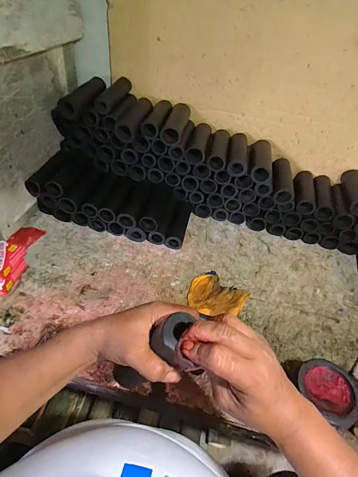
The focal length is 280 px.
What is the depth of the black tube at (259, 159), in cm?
84.9
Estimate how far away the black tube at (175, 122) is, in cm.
84.8
